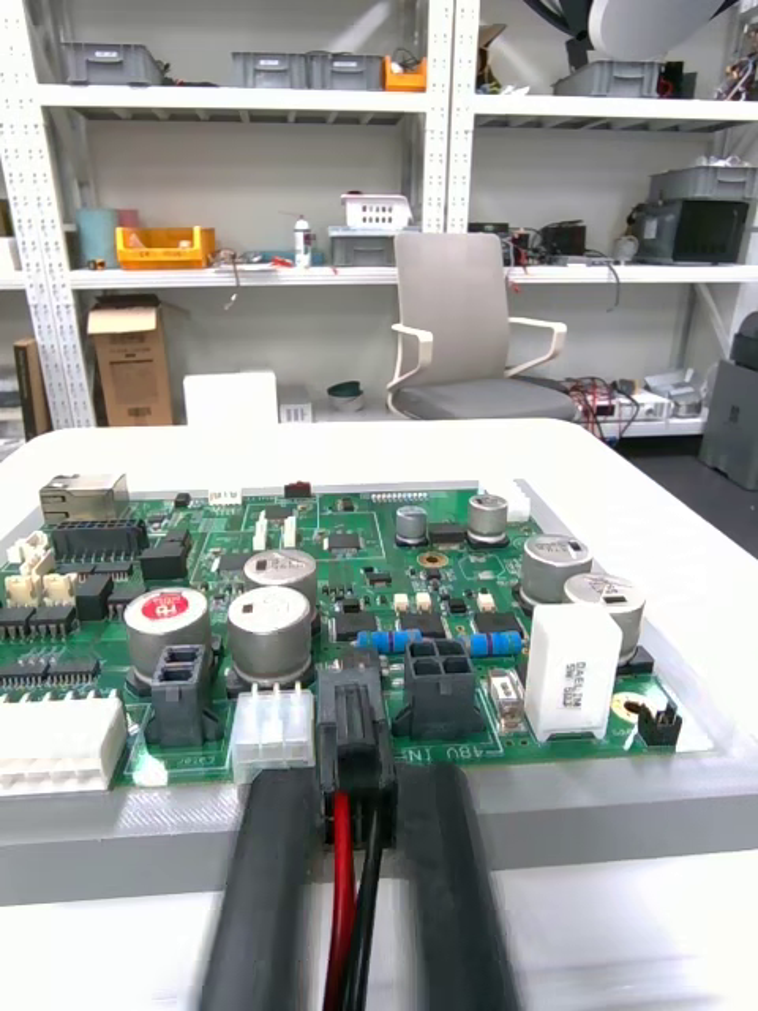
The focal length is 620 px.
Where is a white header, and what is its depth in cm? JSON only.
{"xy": [272, 729], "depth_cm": 11.2}
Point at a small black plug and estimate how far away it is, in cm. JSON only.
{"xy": [357, 729], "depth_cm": 11.1}
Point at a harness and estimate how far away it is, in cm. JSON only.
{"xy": [351, 885], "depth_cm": 9.5}
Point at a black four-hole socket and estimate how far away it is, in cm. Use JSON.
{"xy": [441, 687], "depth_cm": 12.2}
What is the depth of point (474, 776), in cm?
11.4
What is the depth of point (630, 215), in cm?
280.2
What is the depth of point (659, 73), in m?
2.34
